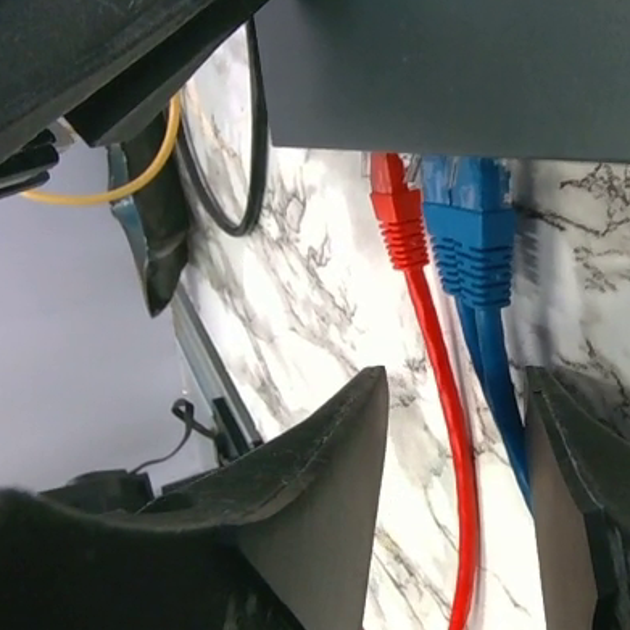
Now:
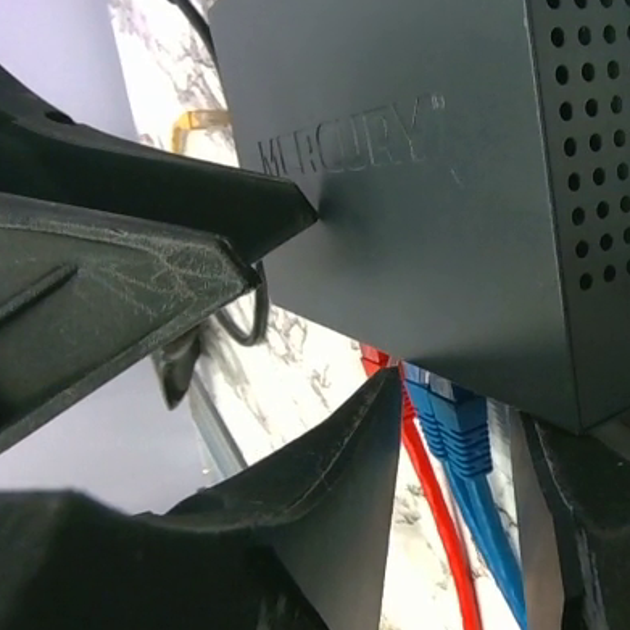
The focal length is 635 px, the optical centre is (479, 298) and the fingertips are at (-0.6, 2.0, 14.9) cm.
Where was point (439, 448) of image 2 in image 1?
[452, 280]
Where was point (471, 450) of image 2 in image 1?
[490, 272]
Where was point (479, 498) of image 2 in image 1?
[489, 336]
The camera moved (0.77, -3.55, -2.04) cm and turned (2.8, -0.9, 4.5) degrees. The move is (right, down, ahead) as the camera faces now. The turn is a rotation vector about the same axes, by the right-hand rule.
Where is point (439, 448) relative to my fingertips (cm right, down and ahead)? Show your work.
Same point in image 1: (452, 280)
Lens distortion: small
Without the rotation = (452, 280) rotated by (-2.8, 0.9, -4.5) degrees = (462, 313)
Shift in y = 313 - 448 = -135 px
Pixels from centre = 313 - 298 = 15 px
Depth = (focal length × move down - pixels from centre × move ahead) / shift = (635 × (-3.55) - 15 × (-2.04)) / (-135) = (-2254.25 - (-30.6)) / (-135) = -2223.65 / (-135) = 16.5 cm
Right of the camera = (x - centre x) × depth / focal length = (439 - 479) × 16.5 / 635 = -1.0 cm
Down from the camera = (y - centre y) × depth / focal length = (448 - 298) × 16.5 / 635 = 3.9 cm
Offset = (right, down, depth) - fingertips = (-1.0, 3.9, 16.5) - (-0.6, 2.0, 14.9) = (-0.4, 1.9, 1.6) cm
Is that point where the fingertips would close? no
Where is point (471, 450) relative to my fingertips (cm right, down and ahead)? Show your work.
Same point in image 1: (490, 272)
Lens distortion: small
Without the rotation = (490, 272) rotated by (-2.8, 0.9, -4.5) degrees = (499, 302)
Shift in y = 302 - 450 = -148 px
Pixels from centre = 302 - 298 = 4 px
Depth = (focal length × move down - pixels from centre × move ahead) / shift = (635 × (-3.55) - 4 × (-2.04)) / (-148) = (-2254.25 - (-8.16)) / (-148) = -2246.09 / (-148) = 15.2 cm
Right of the camera = (x - centre x) × depth / focal length = (471 - 479) × 15.2 / 635 = -0.2 cm
Down from the camera = (y - centre y) × depth / focal length = (450 - 298) × 15.2 / 635 = 3.6 cm
Offset = (right, down, depth) - fingertips = (-0.2, 3.6, 15.2) - (-0.6, 2.0, 14.9) = (0.4, 1.6, 0.3) cm
Is that point where the fingertips would close? maybe
